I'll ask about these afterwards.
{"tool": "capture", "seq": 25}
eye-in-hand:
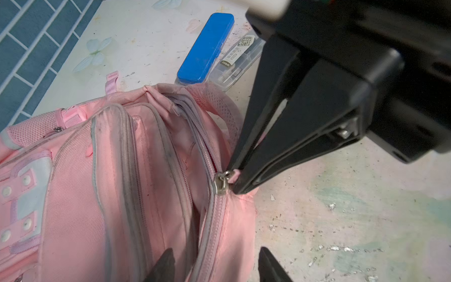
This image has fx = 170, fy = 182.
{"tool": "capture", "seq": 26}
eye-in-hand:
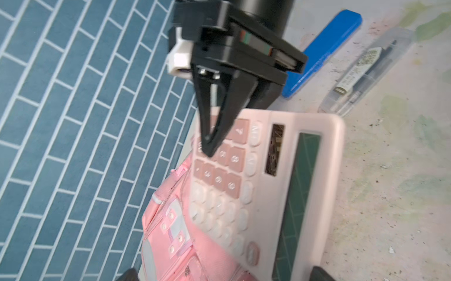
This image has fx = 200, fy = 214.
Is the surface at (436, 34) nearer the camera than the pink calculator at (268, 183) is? No
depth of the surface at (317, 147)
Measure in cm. 9.8 cm
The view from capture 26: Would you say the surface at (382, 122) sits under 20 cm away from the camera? No
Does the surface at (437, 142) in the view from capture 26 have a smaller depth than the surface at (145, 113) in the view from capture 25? No
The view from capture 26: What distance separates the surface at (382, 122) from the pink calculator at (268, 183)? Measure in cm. 23.8 cm
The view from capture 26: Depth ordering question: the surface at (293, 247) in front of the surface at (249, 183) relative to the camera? Yes
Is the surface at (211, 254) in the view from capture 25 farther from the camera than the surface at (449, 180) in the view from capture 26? No
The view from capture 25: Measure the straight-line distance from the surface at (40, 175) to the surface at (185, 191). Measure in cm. 21.0 cm
